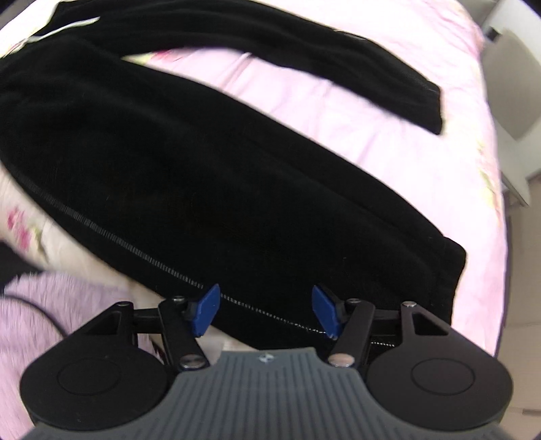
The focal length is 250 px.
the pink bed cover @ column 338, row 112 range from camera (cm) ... 26
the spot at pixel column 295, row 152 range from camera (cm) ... 22
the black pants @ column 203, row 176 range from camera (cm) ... 21
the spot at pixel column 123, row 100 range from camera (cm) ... 22
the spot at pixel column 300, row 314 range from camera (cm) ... 18
